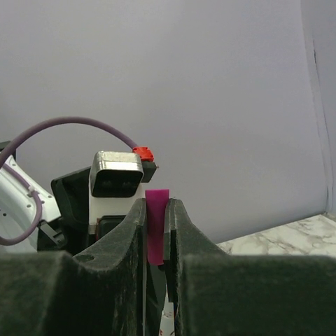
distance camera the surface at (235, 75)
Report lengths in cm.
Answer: 75.6 centimetres.
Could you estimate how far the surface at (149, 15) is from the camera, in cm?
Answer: 68.8 centimetres.
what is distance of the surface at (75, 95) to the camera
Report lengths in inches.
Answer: 27.4 inches.
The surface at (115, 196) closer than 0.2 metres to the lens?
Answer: No.
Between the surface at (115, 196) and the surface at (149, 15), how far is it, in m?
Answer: 0.590 metres.
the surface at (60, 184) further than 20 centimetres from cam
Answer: Yes.
